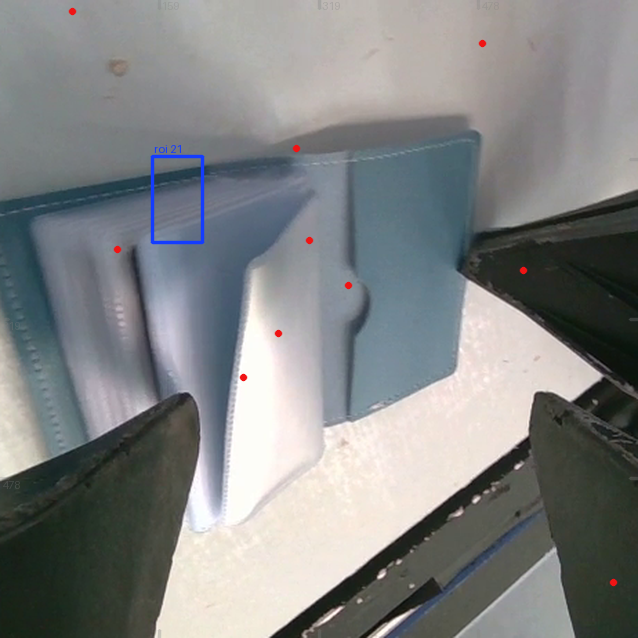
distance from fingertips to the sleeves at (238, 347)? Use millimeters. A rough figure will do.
38 mm.

